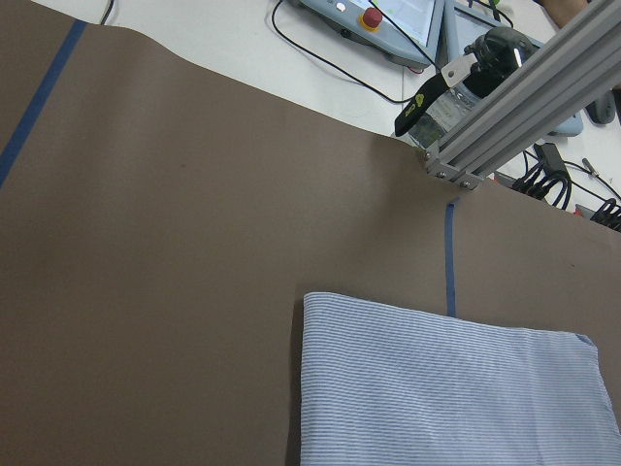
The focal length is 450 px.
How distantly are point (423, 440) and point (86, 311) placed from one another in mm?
278

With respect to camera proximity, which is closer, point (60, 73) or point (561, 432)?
point (60, 73)

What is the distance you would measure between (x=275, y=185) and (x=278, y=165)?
0.077 feet

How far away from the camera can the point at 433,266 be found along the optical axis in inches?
17.70

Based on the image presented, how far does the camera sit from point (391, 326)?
0.40m

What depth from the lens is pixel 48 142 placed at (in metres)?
0.35

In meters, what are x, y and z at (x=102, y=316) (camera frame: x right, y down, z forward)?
(-0.144, 0.055, 0.312)

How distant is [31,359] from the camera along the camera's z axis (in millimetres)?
285

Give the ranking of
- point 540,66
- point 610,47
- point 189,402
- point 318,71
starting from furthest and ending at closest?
point 318,71 → point 540,66 → point 610,47 → point 189,402

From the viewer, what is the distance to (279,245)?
391 millimetres

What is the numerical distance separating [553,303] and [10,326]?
50.5cm

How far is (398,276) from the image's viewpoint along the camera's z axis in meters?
0.43

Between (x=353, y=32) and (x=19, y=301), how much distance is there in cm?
59.3

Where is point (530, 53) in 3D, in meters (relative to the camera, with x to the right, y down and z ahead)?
(0.214, -0.178, 0.440)

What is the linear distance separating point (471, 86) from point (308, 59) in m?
0.28

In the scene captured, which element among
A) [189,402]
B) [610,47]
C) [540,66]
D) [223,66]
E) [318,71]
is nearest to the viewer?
[189,402]

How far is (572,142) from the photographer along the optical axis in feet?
2.81

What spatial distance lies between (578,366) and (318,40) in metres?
0.55

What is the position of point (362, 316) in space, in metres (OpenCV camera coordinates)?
(0.044, 0.070, 0.389)

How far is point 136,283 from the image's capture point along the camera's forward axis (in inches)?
12.97

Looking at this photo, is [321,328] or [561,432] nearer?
[321,328]

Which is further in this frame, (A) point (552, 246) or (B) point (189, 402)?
(A) point (552, 246)

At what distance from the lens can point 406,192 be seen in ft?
1.56
